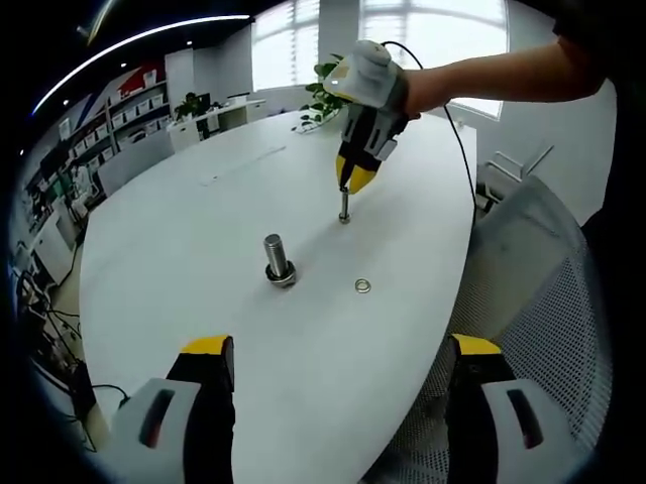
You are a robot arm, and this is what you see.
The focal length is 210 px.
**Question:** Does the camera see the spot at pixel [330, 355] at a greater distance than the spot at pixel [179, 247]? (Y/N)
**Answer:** N

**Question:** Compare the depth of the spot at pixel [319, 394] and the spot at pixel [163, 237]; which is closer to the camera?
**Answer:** spot at pixel [319, 394]

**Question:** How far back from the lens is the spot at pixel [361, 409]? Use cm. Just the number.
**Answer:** 15.5

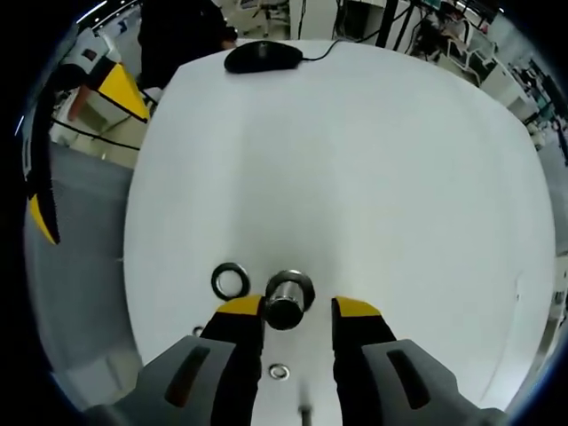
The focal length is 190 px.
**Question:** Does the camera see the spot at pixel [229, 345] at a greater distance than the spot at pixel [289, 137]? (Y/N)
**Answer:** N

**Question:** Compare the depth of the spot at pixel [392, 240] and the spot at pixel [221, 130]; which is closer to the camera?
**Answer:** spot at pixel [392, 240]

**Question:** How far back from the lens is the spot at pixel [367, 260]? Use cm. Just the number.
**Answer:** 14.5

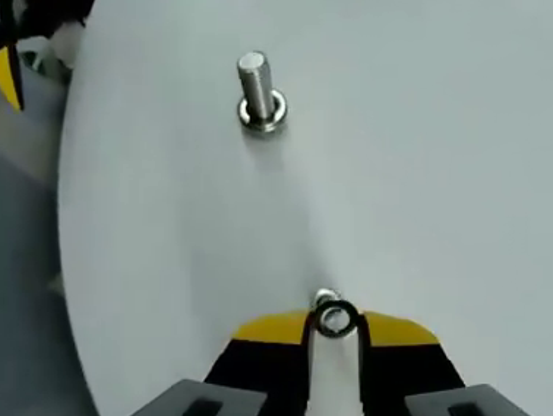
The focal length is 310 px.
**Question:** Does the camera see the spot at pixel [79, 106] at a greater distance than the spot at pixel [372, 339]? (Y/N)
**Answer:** Y

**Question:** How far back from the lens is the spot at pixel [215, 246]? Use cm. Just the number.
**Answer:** 20.7

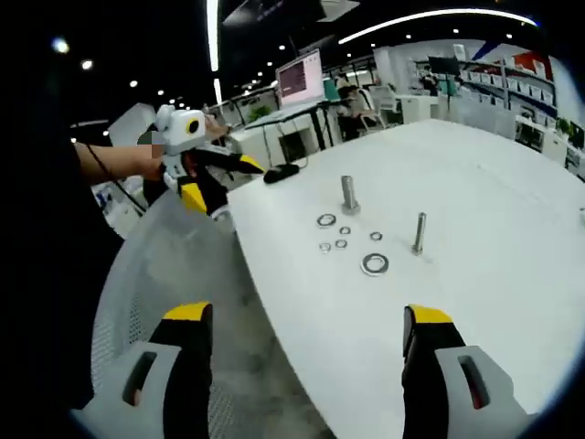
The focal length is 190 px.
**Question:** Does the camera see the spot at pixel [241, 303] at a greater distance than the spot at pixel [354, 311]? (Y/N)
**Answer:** Y

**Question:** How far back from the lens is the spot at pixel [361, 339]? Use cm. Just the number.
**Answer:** 16.3

